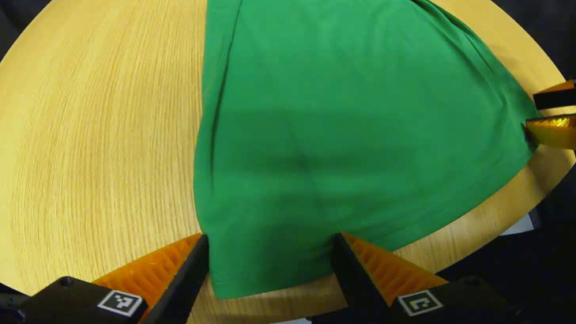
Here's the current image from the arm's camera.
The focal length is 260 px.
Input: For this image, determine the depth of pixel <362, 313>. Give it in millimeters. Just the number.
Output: 93
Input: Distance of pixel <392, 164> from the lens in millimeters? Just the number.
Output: 165
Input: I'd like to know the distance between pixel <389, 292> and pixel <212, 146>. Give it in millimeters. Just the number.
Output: 140
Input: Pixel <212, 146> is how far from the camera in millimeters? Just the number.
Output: 162
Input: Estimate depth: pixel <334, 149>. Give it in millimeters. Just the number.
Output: 166
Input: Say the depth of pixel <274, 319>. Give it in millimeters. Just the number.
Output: 132
